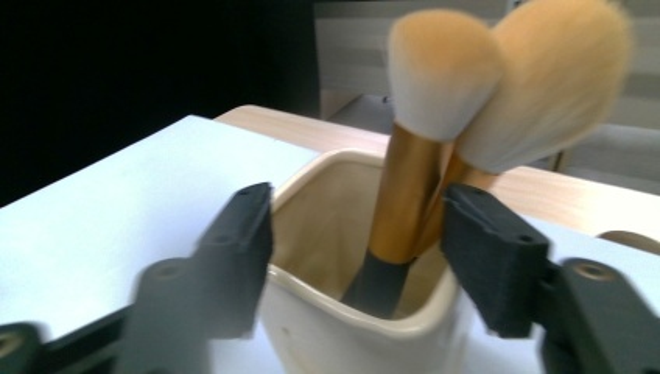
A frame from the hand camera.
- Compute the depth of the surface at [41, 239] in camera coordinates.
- Around 32 cm.
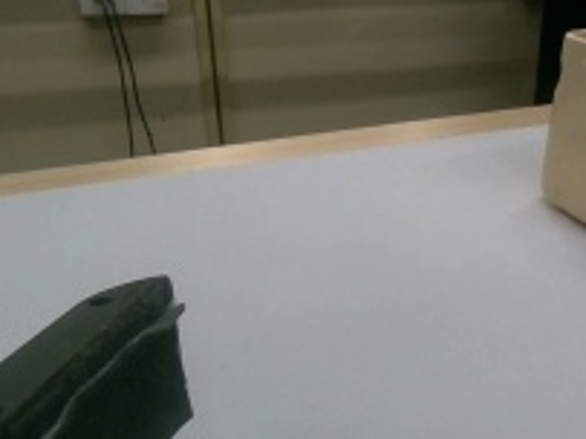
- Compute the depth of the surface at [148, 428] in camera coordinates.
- Around 8 cm.
